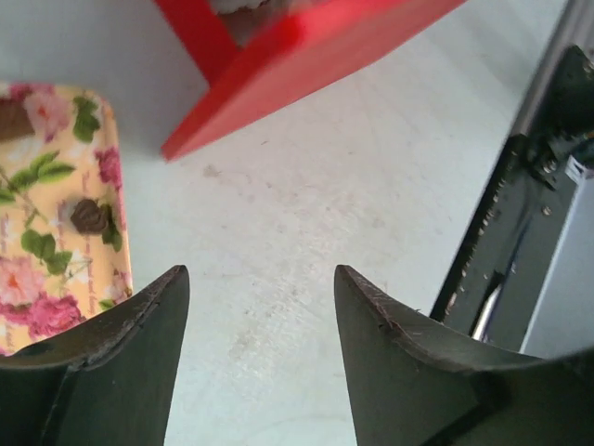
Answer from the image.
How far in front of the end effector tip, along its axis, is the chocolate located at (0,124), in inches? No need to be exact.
Roughly 6 inches.
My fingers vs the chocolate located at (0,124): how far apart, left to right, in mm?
177 millimeters to the left.
